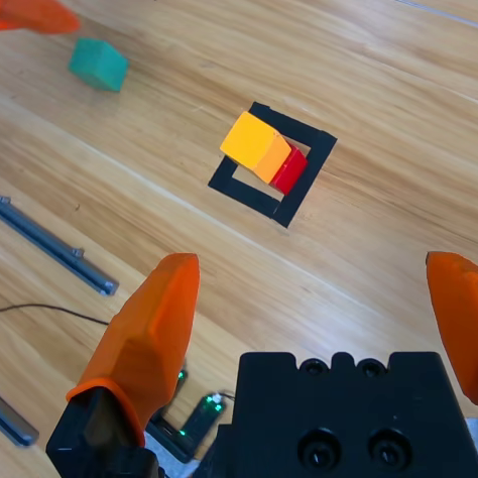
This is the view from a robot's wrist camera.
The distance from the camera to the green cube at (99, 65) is 17in.
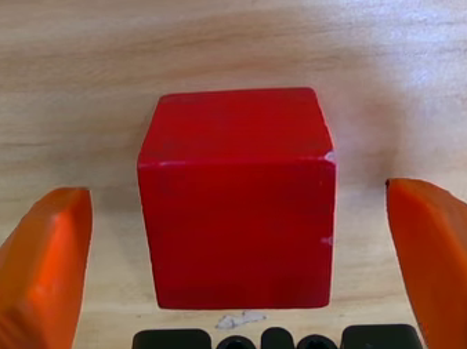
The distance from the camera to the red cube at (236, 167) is 4in.
